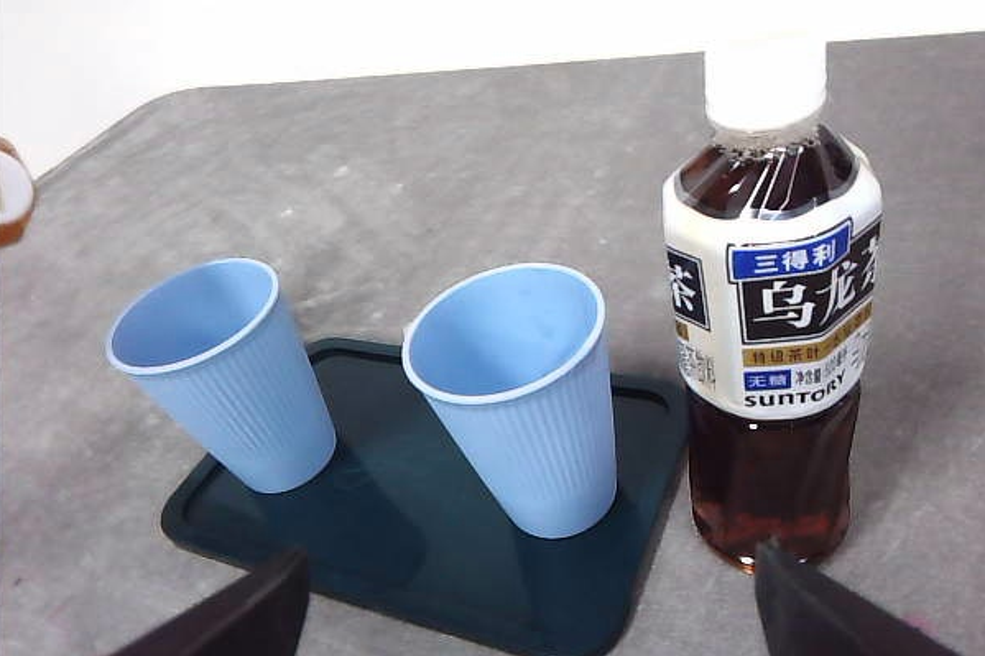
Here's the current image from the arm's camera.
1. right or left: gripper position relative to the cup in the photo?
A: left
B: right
B
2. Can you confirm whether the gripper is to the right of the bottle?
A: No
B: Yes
A
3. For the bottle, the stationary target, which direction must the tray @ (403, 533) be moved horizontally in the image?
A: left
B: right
B
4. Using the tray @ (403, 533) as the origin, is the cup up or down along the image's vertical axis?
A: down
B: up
B
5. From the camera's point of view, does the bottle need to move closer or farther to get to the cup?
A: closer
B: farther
B
